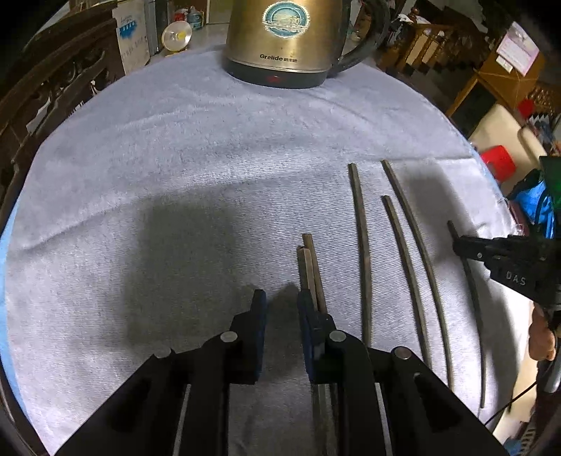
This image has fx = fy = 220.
Along the depth axis, the spot at (458, 257) lies beyond the spot at (304, 395) by 6.0 cm.
The range from the camera to the grey towel seen at (174, 158) is 14.8 cm.
A string stretched from the grey towel seen at (174, 158) to the spot at (198, 90) would measure 11.5 cm.
